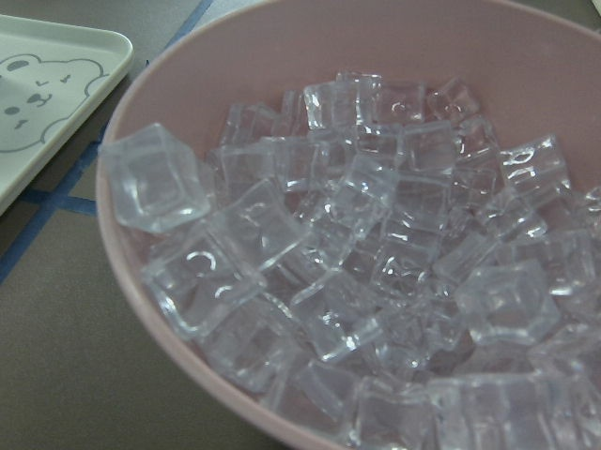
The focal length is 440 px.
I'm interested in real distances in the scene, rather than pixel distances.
distance from pixel (x=577, y=82) to pixel (x=153, y=243) - 18.8cm.
distance from pixel (x=300, y=78) to pixel (x=39, y=156) - 15.5cm.
distance from pixel (x=269, y=59) to pixel (x=216, y=248) - 12.3cm.
pixel (x=269, y=59) z-depth - 21.1cm.
deeper of pixel (x=153, y=243) and pixel (x=39, y=156) - Pixel (x=39, y=156).
pixel (x=382, y=250) minus pixel (x=216, y=248) depth - 3.8cm.
